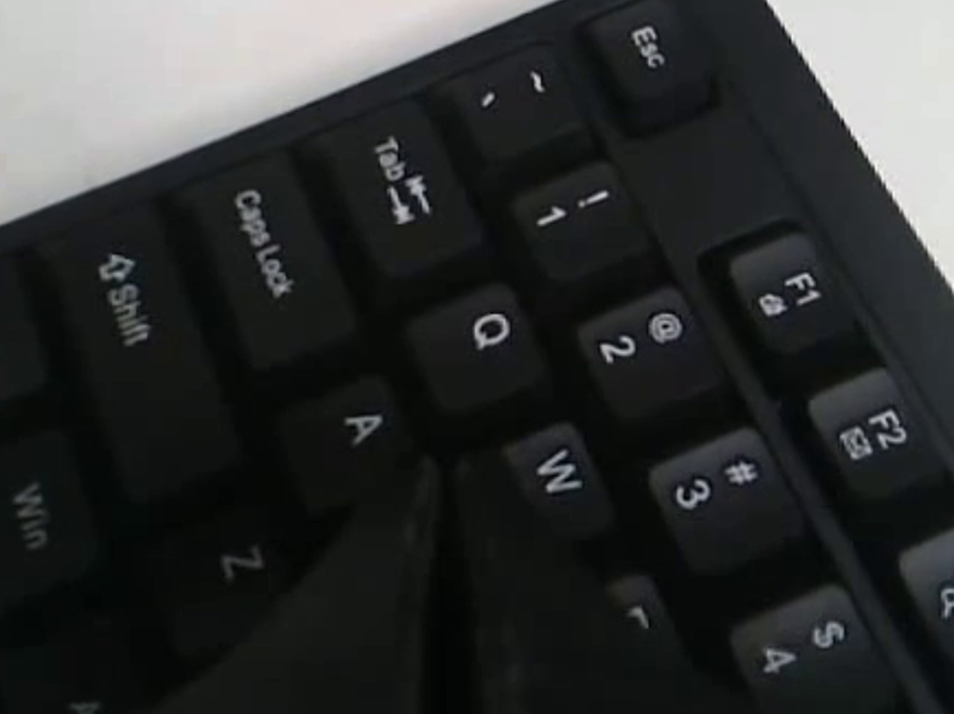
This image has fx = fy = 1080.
**Question:** What is the two-direction offset between the gripper axis and the keyboard at (592, 247)? Roughly is fine. Answer in a sentence.
**Answer:** Before approaching the keyboard at (592, 247), the arm must first move 20 mm to the right and 30 mm up.

**Question:** Checking: how far is the keyboard at (592, 247) from my camera right now? Roughly is fine. Answer in a sentence.
**Answer:** The keyboard at (592, 247) sits 137 mm from the camera.

